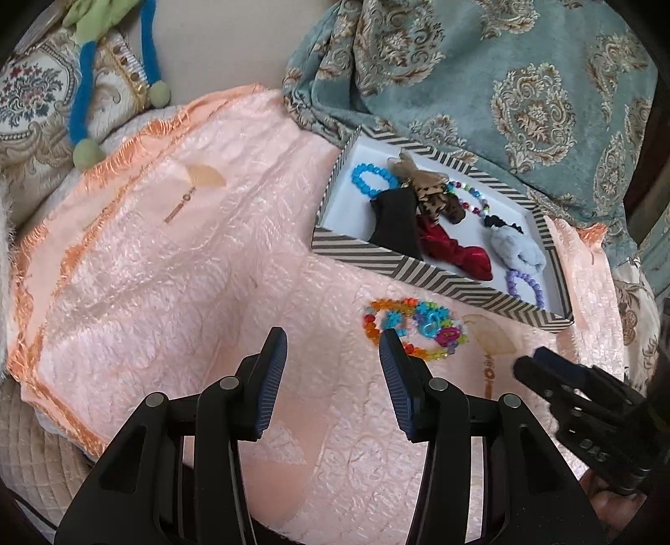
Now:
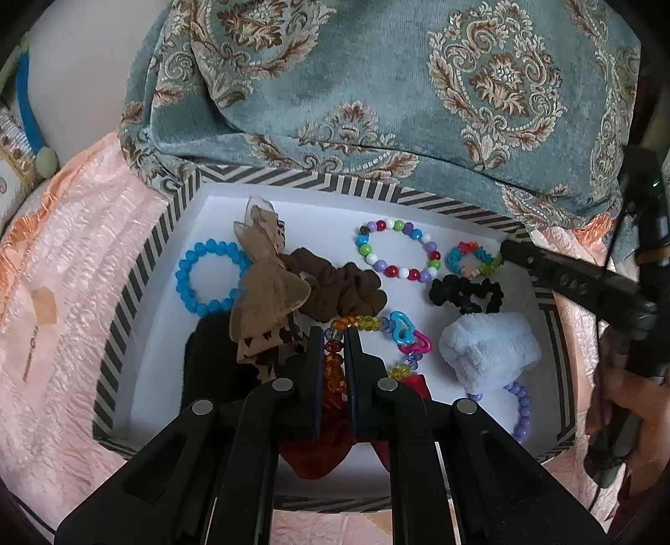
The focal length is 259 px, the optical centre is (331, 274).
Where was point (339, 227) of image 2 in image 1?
hidden
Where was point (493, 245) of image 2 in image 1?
[519, 214]
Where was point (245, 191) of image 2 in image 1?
[383, 147]
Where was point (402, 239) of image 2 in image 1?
[468, 194]
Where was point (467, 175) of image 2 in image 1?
[506, 174]
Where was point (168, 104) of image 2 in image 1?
[329, 80]
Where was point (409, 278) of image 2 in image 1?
[473, 212]
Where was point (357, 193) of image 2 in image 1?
[448, 164]
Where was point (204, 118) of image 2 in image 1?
[346, 97]
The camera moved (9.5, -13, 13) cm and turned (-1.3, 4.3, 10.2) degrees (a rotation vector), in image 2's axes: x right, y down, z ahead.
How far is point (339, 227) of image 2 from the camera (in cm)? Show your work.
Same point in image 1: hidden, so can't triangulate
Depth ~ 21.6 cm
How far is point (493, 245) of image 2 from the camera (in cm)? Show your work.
Same point in image 1: (519, 214)
Lens distortion: too large to triangulate
Depth ~ 23.4 cm
